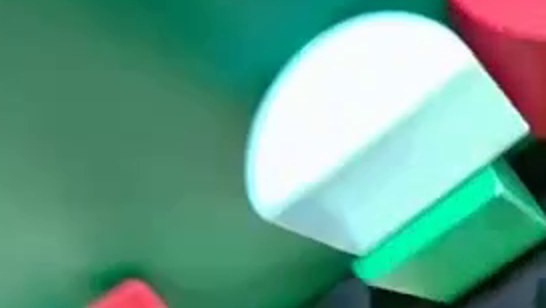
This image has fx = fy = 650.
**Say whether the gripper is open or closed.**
can't tell, gripper not clearly visible

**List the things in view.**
pale half-round block, green block, two red objects, green surface

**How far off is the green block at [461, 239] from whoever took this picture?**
The z-distance from the camera to the green block at [461, 239] is 12cm.

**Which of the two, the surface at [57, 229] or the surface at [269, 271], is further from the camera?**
In this photo, of the surface at [57, 229] and the surface at [269, 271], the more distant one is the surface at [269, 271].

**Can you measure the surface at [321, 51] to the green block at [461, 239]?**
The 3D distance between the surface at [321, 51] and the green block at [461, 239] comes to 5cm.

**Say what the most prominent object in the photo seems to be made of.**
It looks like smooth plastic or painted wood, but the photo is too blurry to be sure.

